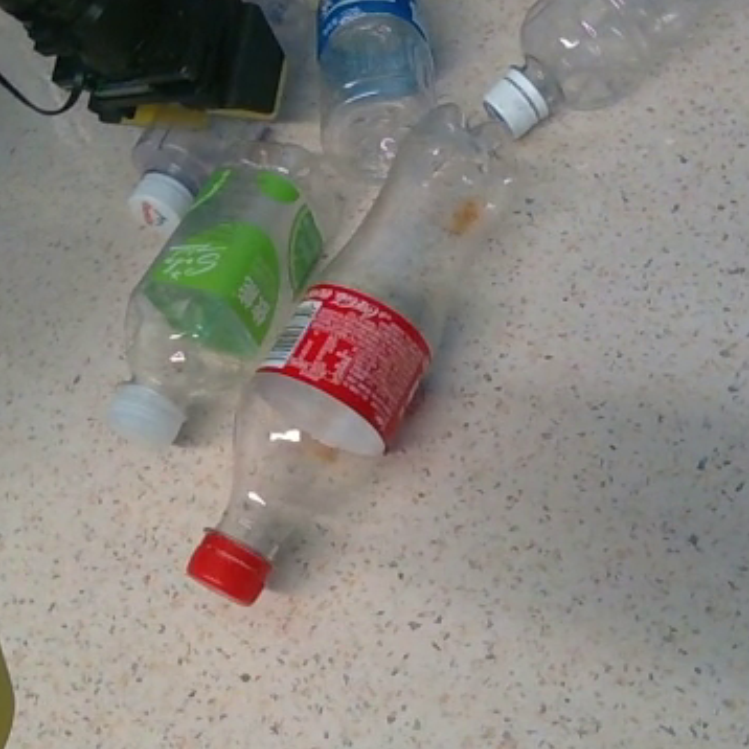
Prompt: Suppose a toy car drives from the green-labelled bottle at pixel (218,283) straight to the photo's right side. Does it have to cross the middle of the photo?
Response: yes

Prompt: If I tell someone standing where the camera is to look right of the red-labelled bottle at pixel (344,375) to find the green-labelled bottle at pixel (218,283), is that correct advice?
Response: no

